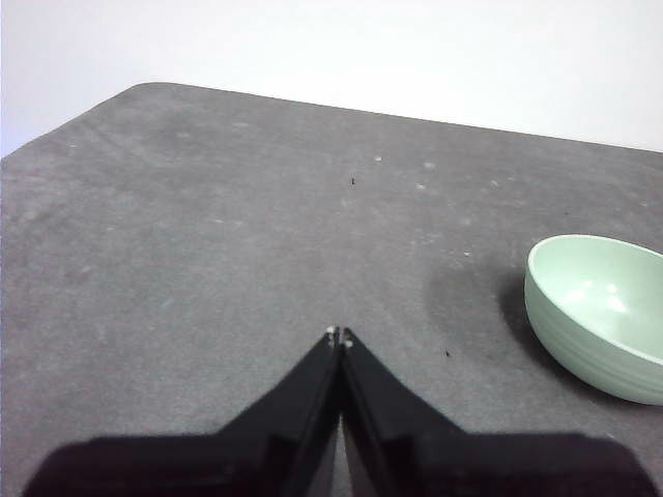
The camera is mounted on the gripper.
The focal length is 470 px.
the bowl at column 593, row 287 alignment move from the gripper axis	Right: 193mm, down: 81mm.
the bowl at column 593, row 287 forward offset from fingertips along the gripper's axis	212mm.
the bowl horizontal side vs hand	Right.
